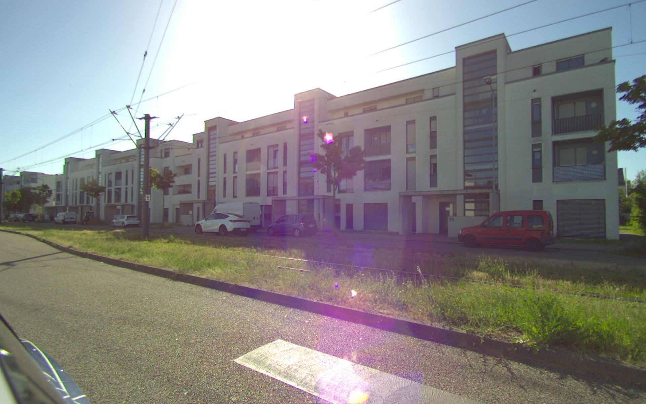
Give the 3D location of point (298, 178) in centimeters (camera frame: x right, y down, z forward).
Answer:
(-196, -213, 3323)

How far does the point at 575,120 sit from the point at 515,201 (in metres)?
5.57

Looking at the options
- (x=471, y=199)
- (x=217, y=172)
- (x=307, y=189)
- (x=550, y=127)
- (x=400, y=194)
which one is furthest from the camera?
(x=217, y=172)

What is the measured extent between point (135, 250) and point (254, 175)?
28617 millimetres

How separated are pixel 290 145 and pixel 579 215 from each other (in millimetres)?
23863

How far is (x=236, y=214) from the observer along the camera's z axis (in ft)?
72.1

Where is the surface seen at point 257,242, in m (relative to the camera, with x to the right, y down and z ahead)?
(-2.87, 1.94, 15.96)

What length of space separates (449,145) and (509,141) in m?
3.81

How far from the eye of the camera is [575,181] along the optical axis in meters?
19.6

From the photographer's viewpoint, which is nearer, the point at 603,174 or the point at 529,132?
the point at 603,174

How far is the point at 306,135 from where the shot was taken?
109 feet

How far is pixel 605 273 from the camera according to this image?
791 centimetres

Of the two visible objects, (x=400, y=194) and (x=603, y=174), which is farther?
(x=400, y=194)

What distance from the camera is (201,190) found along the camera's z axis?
4338cm

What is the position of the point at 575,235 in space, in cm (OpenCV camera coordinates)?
(1498, 194, 1950)

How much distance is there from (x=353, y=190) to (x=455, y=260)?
65.3ft

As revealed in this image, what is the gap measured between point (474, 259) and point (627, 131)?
8407 millimetres

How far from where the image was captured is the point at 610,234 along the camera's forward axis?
1861 cm

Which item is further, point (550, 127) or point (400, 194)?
point (400, 194)

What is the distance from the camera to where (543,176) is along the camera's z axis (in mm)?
20541

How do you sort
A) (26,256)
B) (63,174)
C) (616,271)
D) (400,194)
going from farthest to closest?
(63,174) → (400,194) → (26,256) → (616,271)

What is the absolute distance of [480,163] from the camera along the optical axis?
23.1 meters

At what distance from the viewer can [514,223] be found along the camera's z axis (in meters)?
15.2
